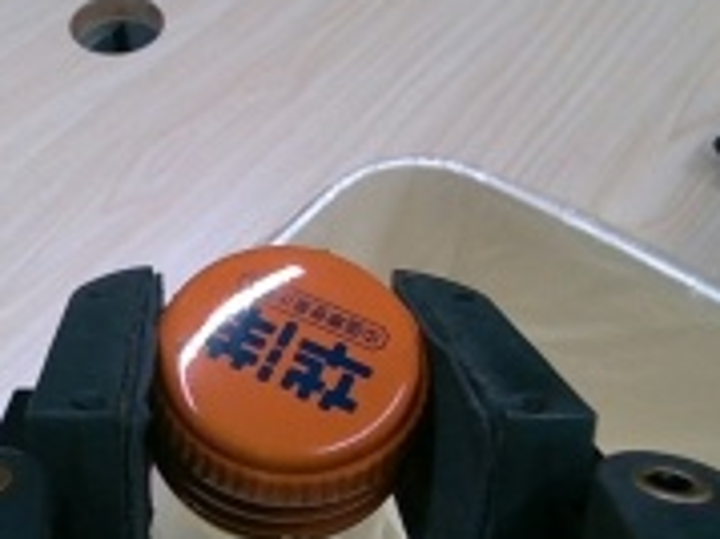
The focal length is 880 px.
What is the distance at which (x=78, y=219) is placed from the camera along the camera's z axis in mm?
374

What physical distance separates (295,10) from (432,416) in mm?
411

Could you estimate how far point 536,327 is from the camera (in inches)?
9.28

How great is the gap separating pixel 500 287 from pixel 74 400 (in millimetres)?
170

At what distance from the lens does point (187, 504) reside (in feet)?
0.286

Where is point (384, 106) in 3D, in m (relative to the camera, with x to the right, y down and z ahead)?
(0.010, -0.079, 0.435)

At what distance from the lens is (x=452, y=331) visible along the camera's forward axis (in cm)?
9.6

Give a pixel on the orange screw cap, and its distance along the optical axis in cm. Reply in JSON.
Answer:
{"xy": [283, 368], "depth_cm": 8.9}

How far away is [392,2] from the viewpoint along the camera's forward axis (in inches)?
19.01

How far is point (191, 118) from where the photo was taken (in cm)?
41.6

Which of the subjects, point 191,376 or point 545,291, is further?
point 545,291

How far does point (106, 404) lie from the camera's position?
0.074m

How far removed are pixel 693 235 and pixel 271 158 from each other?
0.188 m

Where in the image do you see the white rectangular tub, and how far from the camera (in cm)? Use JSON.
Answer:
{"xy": [633, 275], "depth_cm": 20.9}

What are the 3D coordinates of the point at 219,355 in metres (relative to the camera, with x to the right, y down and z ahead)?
(-0.015, 0.009, 0.088)

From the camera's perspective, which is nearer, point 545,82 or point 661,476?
point 661,476

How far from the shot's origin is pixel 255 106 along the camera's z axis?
42.6cm

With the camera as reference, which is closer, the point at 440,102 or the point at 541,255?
the point at 541,255

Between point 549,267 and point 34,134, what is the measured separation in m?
0.275
